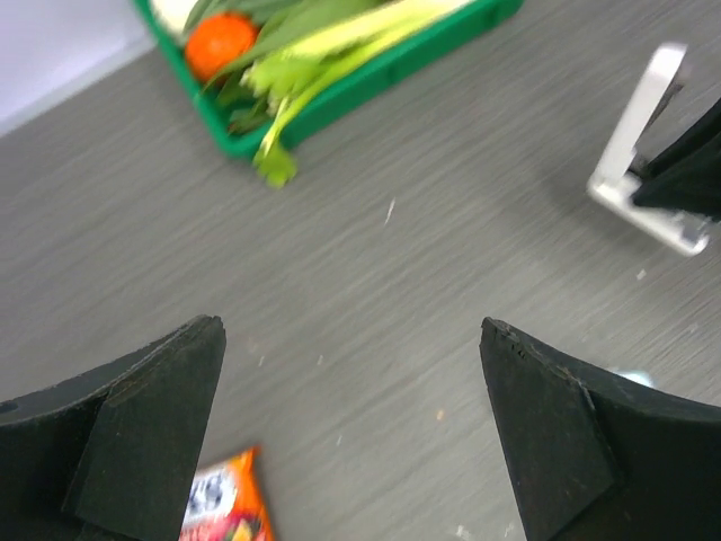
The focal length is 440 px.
- the surface at x=585, y=206 depth (cm): 42.2
- the surface at x=112, y=502 vs the surface at x=401, y=269 nearer camera: surface at x=112, y=502
- distant one of the surface at x=260, y=121, the surface at x=42, y=407: surface at x=260, y=121
- straight-line distance the surface at x=42, y=407 to the surface at x=257, y=44 (cm): 41.7
- extra camera distance the surface at x=442, y=59 compared to the surface at x=257, y=44 (cm): 6.2
